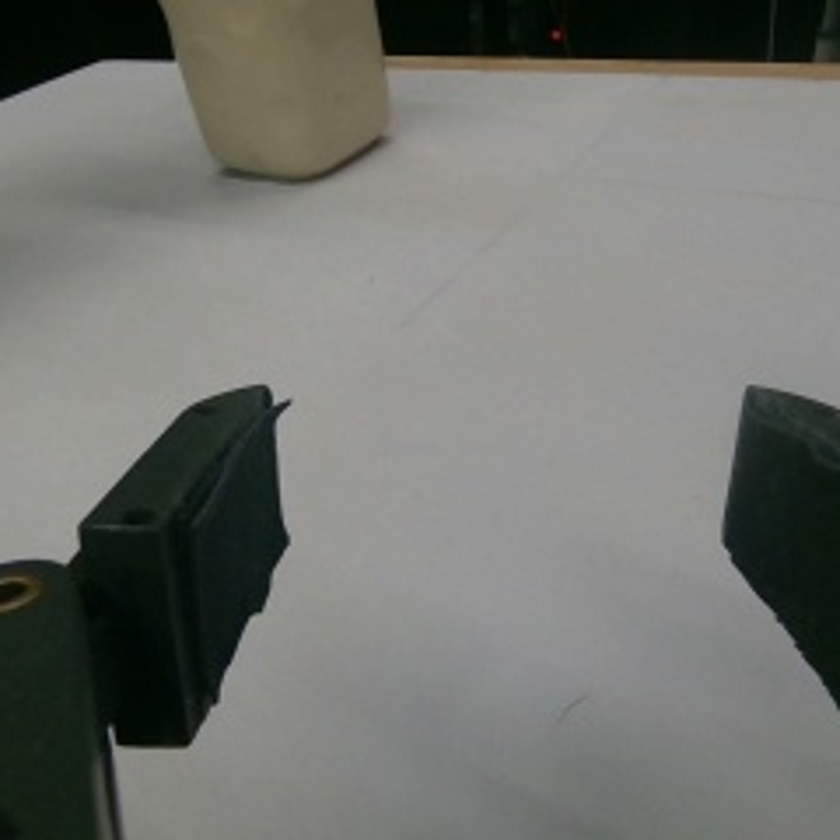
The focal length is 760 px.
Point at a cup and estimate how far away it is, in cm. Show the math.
Pixel: (281, 89)
Edge pixels: (187, 91), (386, 91)
Apparent size = 386 - 187 = 199 px
Physical size ≈ 9.7 cm
Depth = focal length × physical size / apparent size = 760 × 9.7 / 199 = 37.0 cm
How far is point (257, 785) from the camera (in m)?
0.141
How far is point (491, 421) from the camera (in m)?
0.214
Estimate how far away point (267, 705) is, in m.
0.154
